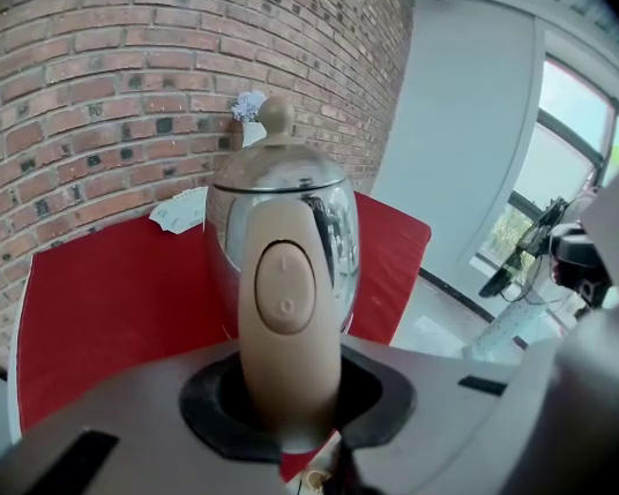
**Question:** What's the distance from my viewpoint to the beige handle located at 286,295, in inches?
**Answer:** 2.6 inches.

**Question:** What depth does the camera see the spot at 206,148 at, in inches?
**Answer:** 16.5 inches.

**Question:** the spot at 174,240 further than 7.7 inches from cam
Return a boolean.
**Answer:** True

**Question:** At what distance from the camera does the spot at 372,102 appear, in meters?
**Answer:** 0.934 meters.

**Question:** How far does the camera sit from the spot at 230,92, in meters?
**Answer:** 0.373 meters.

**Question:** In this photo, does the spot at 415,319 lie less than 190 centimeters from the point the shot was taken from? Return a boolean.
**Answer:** True

